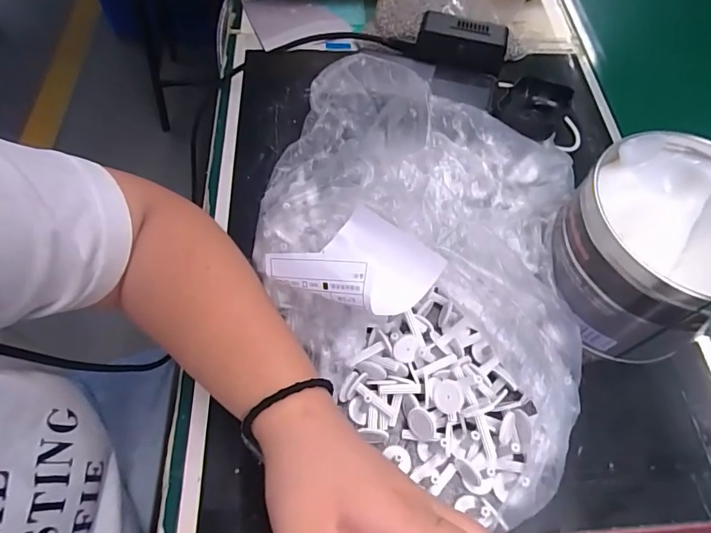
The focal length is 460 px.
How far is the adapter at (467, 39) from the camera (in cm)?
40.1
